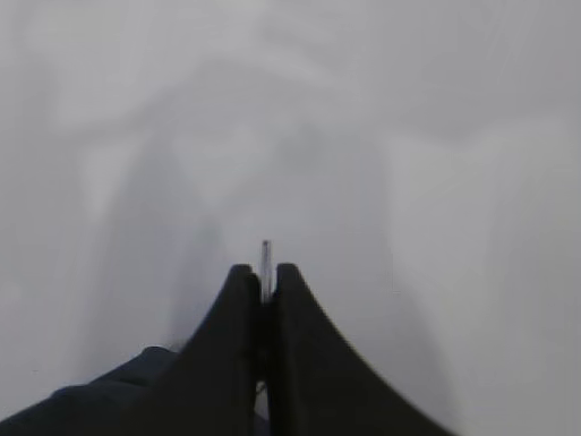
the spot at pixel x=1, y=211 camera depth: 307mm
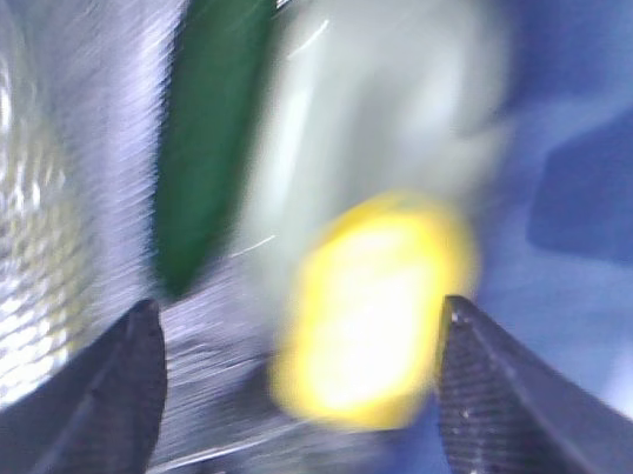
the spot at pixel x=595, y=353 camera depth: 197mm
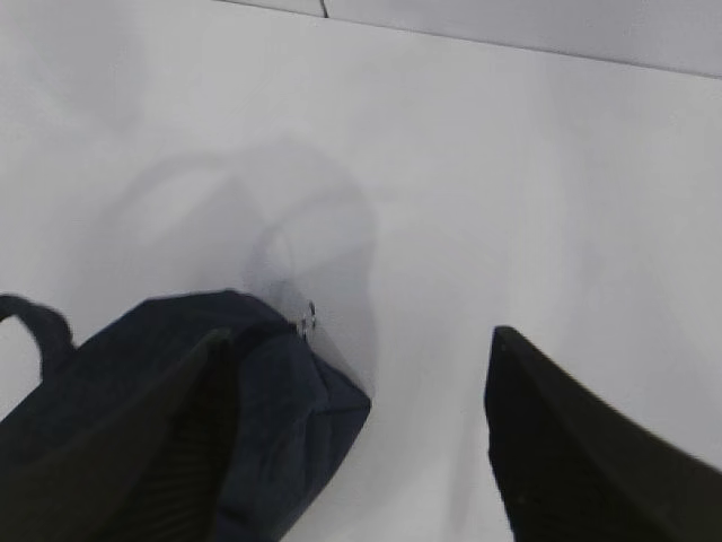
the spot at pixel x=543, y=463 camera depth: 91mm
